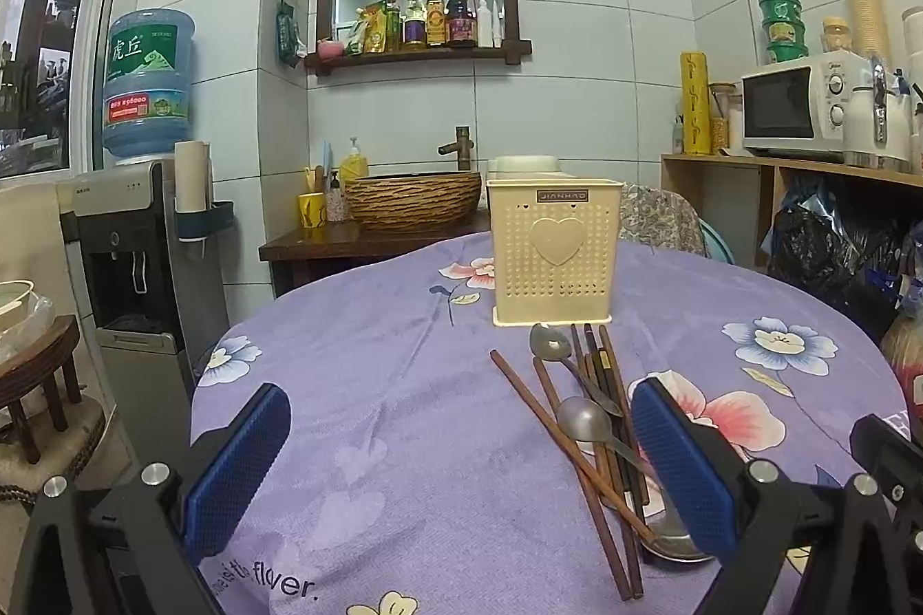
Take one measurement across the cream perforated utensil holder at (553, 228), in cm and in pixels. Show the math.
Actual size ≈ 13.0 cm
Edge pixels: (493, 253), (615, 249)
Size in pixels = √((615 - 493)² + (253 - 249)²) = 122 px
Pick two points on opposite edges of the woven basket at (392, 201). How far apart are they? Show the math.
Actual size ≈ 13.8 cm
Edge pixels: (412, 174), (416, 229)
Size in pixels = √((416 - 412)² + (229 - 174)²) = 55 px
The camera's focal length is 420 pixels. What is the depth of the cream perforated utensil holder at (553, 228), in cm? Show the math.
Distance from the camera = focal length · actual size / size in pixels = 420 · 13.0 / 122 = 44.8 cm
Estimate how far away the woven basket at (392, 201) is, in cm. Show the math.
Distance from the camera = focal length · actual size / size in pixels = 420 · 13.8 / 55 = 105.4 cm
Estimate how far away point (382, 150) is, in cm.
141.4
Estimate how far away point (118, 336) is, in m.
0.818
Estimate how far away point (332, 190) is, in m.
1.300
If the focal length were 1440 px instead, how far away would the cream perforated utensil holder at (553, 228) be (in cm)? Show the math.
Distance from the camera = focal length · actual size / size in pixels = 1440 · 13.0 / 122 = 153.4 cm
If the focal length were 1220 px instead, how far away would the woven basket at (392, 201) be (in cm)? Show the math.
Distance from the camera = focal length · actual size / size in pixels = 1220 · 13.8 / 55 = 306.1 cm
